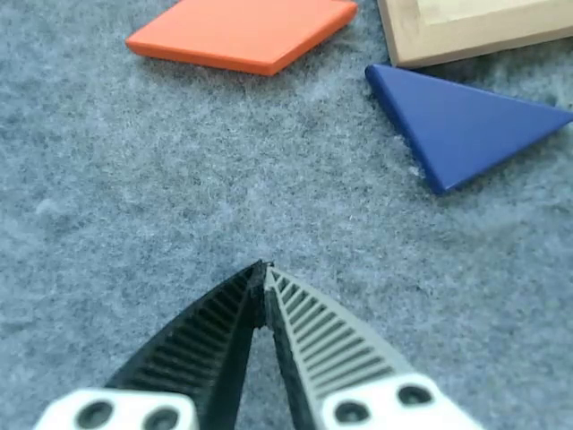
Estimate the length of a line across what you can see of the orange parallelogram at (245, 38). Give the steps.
Actual size ≈ 6.3 cm
Edges: (127, 38), (327, 38)
Size in the image = 327 - 127 = 200 px
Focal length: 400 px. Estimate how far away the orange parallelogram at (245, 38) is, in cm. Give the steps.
Depth = focal length · actual size / size in the image = 400 · 6.3 / 200 = 12.6 cm
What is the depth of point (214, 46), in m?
0.13
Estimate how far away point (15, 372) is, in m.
0.14
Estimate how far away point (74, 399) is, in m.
0.07
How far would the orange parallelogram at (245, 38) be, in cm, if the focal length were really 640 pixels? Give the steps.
Depth = focal length · actual size / size in the image = 640 · 6.3 / 200 = 20.2 cm
